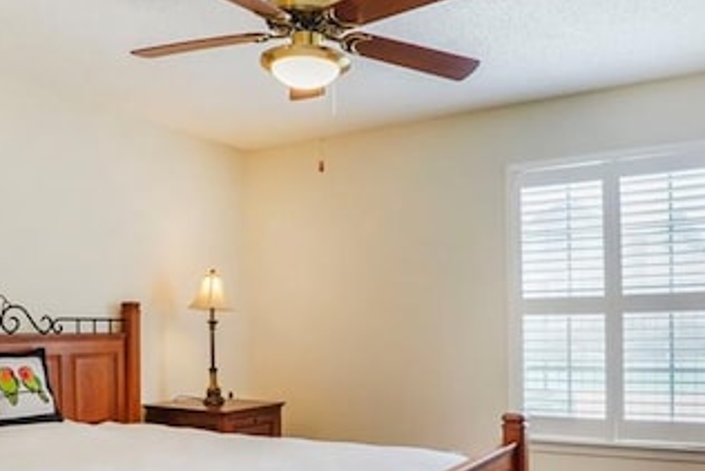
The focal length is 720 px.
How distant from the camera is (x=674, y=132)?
12.7ft

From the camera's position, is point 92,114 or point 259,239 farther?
point 259,239

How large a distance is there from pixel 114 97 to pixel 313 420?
240cm

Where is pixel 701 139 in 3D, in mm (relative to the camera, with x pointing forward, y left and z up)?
(3804, -1795, 474)

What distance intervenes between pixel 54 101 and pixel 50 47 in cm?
64

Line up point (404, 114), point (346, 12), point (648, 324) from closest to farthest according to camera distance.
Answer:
point (346, 12) → point (648, 324) → point (404, 114)

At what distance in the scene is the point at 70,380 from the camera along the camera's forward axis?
3709 millimetres

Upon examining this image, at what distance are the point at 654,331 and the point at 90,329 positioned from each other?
309 centimetres

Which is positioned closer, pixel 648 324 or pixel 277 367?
pixel 648 324

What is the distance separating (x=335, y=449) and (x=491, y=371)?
1.60m

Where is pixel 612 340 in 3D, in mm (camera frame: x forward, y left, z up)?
(3896, -1420, -584)

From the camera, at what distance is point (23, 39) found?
3.28 metres

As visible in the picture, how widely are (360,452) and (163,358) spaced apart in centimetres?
206

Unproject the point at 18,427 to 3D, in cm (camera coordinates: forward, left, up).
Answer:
(309, 148, -85)

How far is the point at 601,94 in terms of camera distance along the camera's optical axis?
409 centimetres

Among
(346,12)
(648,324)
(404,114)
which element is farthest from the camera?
(404,114)

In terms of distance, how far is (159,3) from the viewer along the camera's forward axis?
2932mm

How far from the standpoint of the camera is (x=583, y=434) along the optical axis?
3.90m

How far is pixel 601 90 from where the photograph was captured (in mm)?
4081

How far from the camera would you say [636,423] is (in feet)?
12.4

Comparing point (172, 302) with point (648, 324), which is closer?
point (648, 324)

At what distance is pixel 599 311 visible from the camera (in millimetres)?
3955

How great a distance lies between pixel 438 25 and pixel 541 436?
231 centimetres
